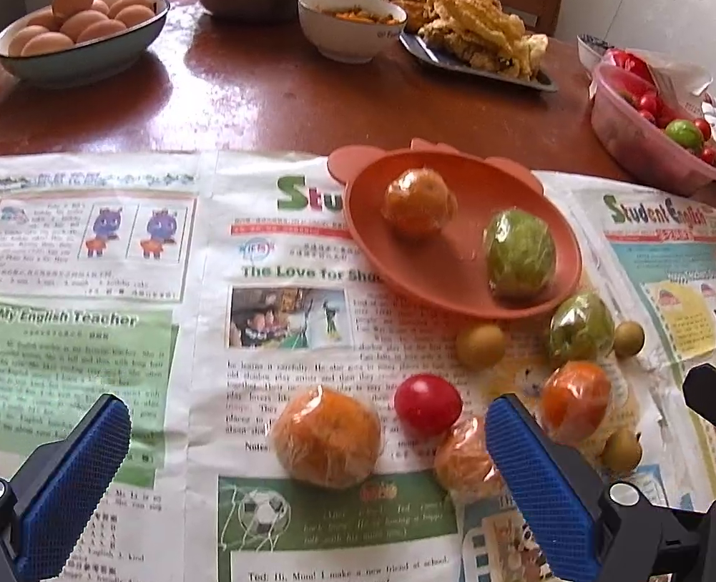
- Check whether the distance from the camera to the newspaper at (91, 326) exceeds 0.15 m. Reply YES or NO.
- YES
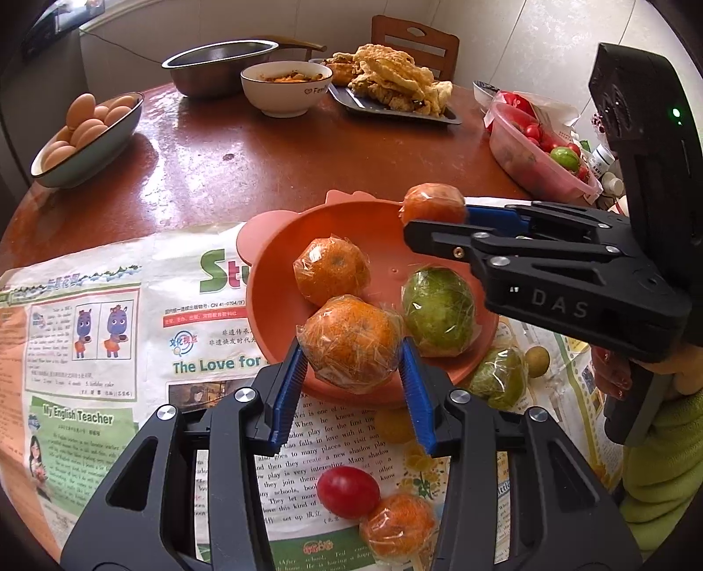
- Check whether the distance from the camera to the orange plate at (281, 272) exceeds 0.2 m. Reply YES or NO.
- NO
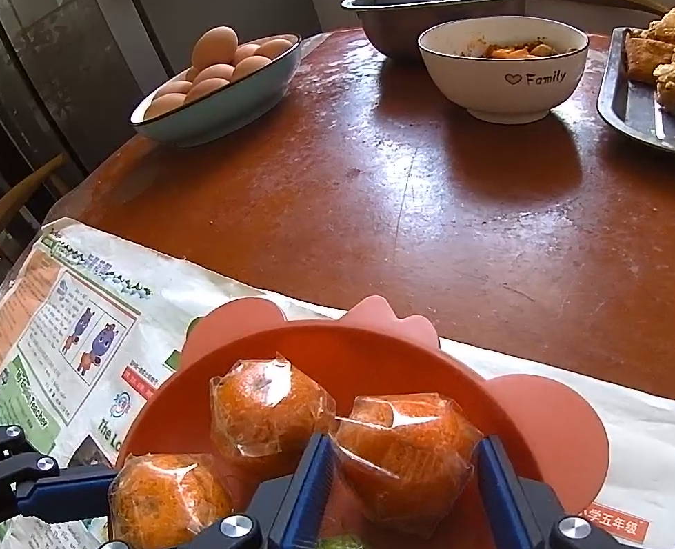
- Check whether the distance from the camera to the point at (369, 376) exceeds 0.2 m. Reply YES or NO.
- NO
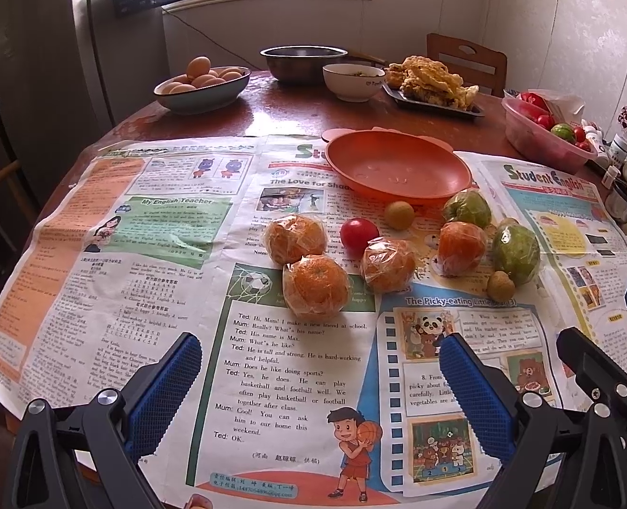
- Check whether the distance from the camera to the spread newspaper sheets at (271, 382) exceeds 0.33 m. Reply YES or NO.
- NO
